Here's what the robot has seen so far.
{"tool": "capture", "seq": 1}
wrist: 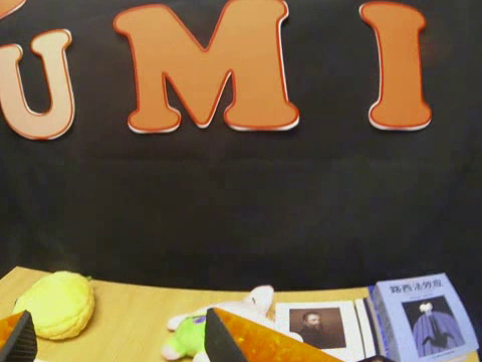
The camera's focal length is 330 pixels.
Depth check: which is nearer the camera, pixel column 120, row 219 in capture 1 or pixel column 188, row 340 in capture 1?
Pixel column 188, row 340 in capture 1.
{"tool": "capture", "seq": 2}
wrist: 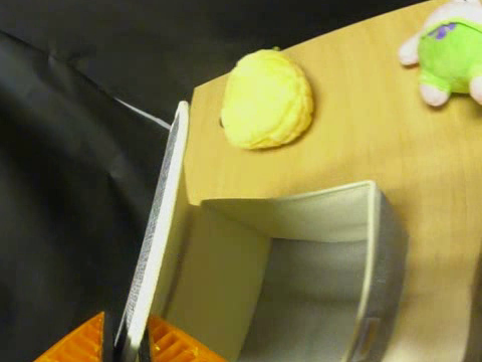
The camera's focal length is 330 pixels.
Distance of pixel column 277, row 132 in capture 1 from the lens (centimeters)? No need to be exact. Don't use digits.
Sixty-five centimetres.
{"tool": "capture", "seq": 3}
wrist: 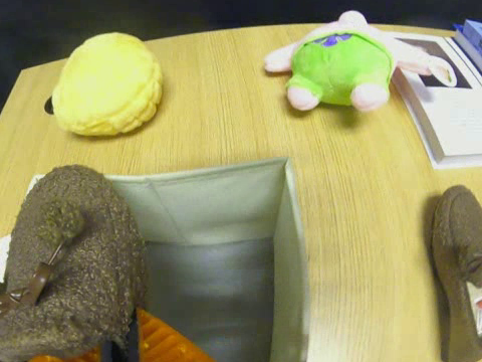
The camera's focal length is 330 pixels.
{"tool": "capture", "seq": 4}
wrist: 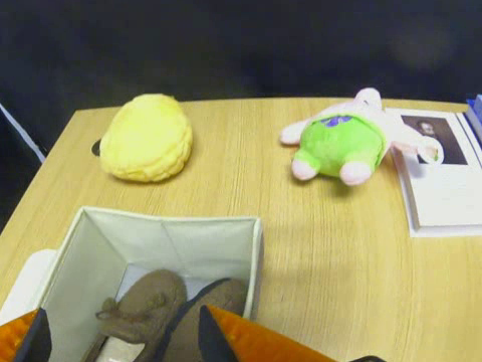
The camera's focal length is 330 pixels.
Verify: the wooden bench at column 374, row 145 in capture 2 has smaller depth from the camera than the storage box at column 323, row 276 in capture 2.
No.
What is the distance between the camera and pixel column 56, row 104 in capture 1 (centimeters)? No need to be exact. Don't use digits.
Sixty-six centimetres.
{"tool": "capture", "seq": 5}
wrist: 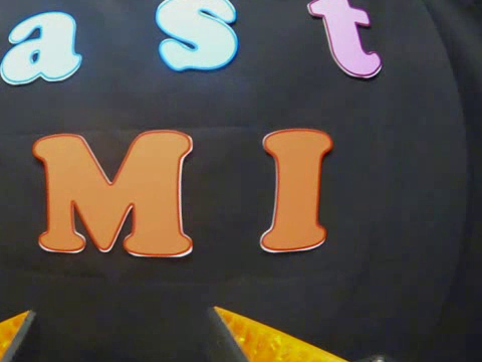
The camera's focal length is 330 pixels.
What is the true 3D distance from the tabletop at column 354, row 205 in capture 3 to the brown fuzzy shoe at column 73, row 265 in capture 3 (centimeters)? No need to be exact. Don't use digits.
Thirty-one centimetres.
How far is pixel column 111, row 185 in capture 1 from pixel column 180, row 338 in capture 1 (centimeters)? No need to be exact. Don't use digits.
Forty-four centimetres.
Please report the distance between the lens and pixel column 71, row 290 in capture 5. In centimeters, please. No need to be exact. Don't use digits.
Sixty-four centimetres.
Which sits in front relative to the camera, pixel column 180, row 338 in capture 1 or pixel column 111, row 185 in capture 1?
Pixel column 180, row 338 in capture 1.
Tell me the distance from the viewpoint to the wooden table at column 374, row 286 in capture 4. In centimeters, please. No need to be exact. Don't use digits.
Thirty-eight centimetres.
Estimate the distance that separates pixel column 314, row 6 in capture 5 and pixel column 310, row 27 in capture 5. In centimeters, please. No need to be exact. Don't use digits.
Nine centimetres.
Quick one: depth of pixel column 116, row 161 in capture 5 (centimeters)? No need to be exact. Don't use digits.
Sixty-six centimetres.
